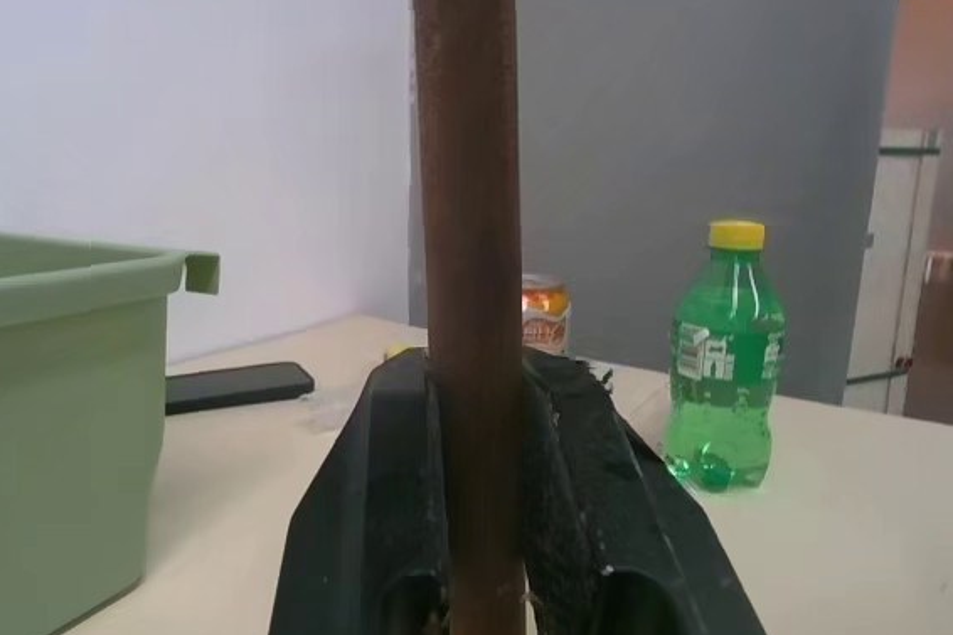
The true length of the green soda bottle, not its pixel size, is 16 cm.
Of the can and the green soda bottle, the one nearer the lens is the green soda bottle.
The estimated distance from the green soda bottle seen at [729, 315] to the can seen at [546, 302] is 12 cm.
